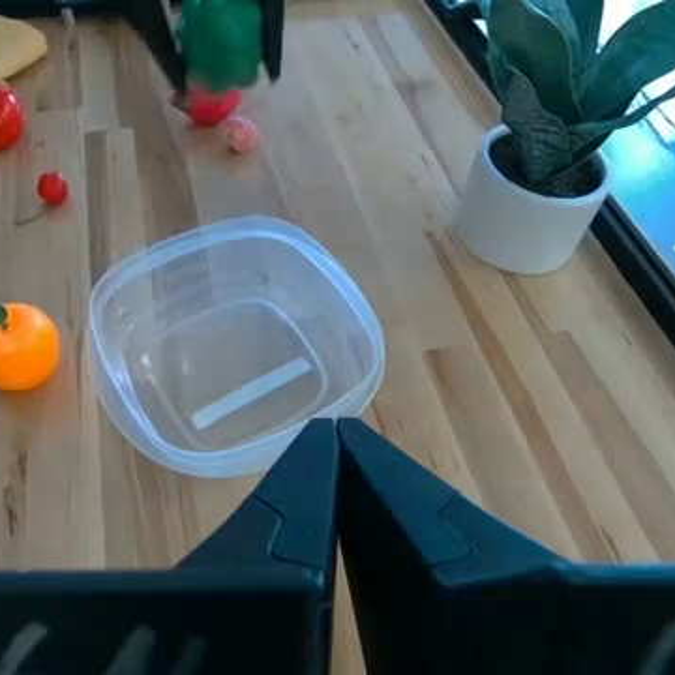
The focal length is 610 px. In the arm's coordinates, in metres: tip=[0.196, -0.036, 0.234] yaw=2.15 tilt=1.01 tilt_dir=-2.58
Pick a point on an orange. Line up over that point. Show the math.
Orange: at (15, 334)
Where the gripper would land: (283, 673)
Gap right in the picture ≈ -0.166 m
Gap up in the picture ≈ 0.175 m
Picture right, in the arm's axes = (cos(yaw), sin(yaw)) = (cos(2.15), sin(2.15)) = (-0.547, 0.837)
Picture up, in the arm's axes = (-sin(yaw), cos(yaw)) = (-0.837, -0.547)
Move = gap right × picture right + gap up × picture up = -0.166 × (-0.547, 0.837) + 0.175 × (-0.837, -0.547) = (-0.056, -0.235) m
Target = tip + move = (0.196, -0.036) + (-0.056, -0.235) = (0.140, -0.271) m
Length of the move = √((-0.056)² + (-0.235)²) = 0.242 m
Lined up before the move (within 0.02 m)? 0.242 ≥ 0.02, so no
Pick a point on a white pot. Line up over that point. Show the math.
White pot: at (524, 227)
Where the gripper would land: (283, 673)
Gap right in the picture ≈ 0.178 m
Gap up in the picture ≈ 0.289 m
Picture right, in the arm's axes = (cos(yaw), sin(yaw)) = (cos(2.15), sin(2.15)) = (-0.547, 0.837)
Picture up, in the arm's axes = (-sin(yaw), cos(yaw)) = (-0.837, -0.547)
Move = gap right × picture right + gap up × picture up = 0.178 × (-0.547, 0.837) + 0.289 × (-0.837, -0.547) = (-0.339, -0.009) m
Target = tip + move = (0.196, -0.036) + (-0.339, -0.009) = (-0.143, -0.045) m
Length of the move = √((-0.339)² + (-0.009)²) = 0.339 m
Lined up before the move (within 0.02 m)? 0.339 ≥ 0.02, so no
